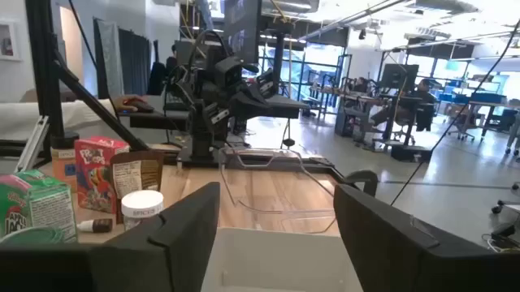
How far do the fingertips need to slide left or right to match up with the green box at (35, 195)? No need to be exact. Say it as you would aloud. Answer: left twenty-three centimetres
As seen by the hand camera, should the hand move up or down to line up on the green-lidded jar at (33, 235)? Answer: down
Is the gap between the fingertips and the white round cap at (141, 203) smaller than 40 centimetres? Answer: yes
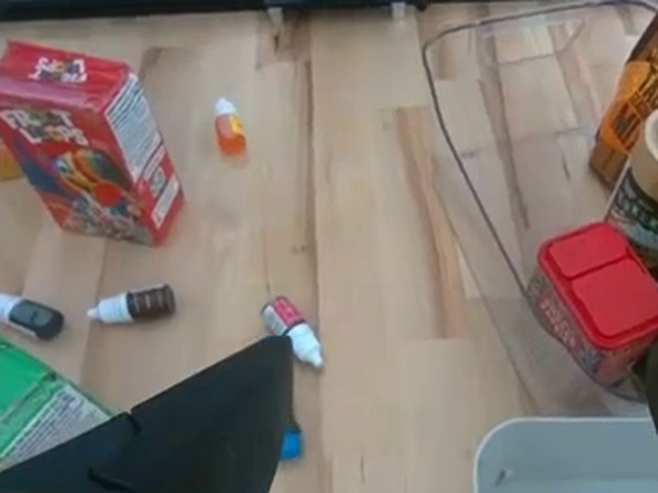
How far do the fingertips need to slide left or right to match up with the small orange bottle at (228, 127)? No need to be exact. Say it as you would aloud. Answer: left fifteen centimetres
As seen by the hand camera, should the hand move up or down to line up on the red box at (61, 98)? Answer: up
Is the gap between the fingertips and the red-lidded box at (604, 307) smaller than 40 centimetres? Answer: yes
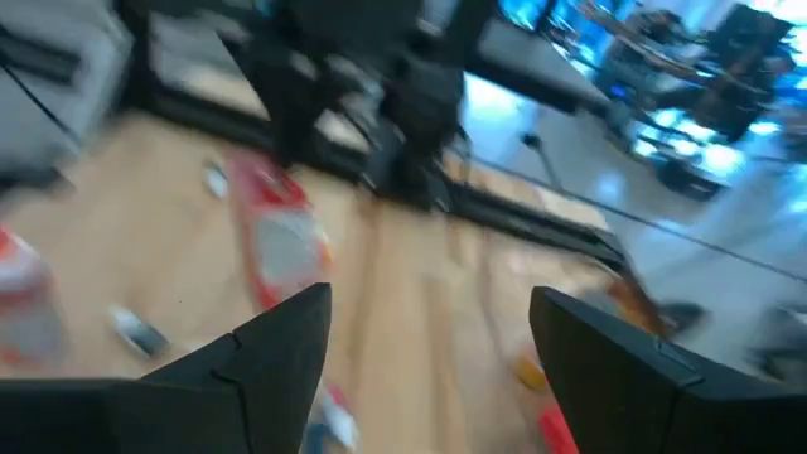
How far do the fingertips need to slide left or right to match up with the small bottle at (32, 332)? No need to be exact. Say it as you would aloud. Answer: left twenty-four centimetres
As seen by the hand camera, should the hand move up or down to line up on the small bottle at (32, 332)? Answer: down
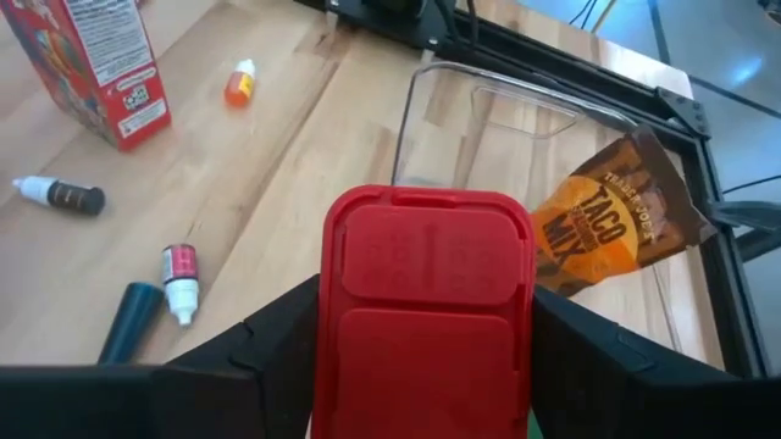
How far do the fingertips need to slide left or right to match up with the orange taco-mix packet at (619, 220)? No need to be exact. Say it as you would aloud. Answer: right thirteen centimetres
